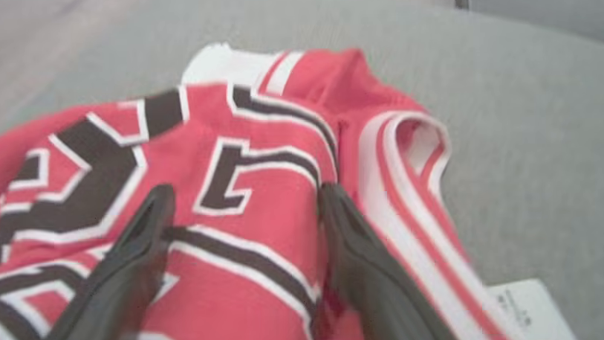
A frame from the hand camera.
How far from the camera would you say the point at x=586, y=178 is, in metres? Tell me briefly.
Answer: Looks like 0.196 m.
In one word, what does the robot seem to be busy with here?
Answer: Laundry
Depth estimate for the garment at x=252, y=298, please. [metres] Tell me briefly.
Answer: 0.082 m.
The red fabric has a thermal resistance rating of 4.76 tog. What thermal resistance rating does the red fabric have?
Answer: The red fabric is rated at 4.76 tog.
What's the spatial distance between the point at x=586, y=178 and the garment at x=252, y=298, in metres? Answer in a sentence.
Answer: My estimate is 0.189 m.
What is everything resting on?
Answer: It is resting on a plain grey surface.
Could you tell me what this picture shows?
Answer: Two dark gripper fingers reach over a bunched-up piece of red clothing with black and white markings, lying on a grey surface.
